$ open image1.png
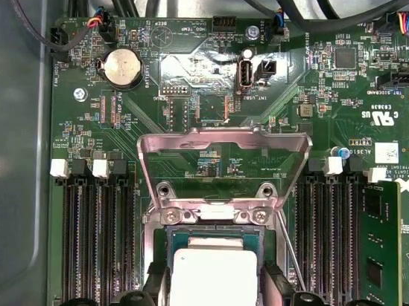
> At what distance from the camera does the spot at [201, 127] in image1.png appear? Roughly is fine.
0.16m
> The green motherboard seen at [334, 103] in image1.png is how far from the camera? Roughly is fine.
0.16m
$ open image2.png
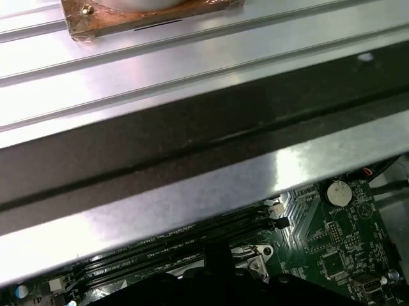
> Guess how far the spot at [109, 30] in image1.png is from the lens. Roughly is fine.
0.15m
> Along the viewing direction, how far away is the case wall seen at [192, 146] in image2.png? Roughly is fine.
0.04m
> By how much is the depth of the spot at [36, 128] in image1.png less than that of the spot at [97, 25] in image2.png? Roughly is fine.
0.06m
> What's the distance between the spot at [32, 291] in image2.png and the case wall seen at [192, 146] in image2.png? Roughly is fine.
0.19m
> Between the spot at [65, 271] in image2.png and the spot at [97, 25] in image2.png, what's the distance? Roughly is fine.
0.19m
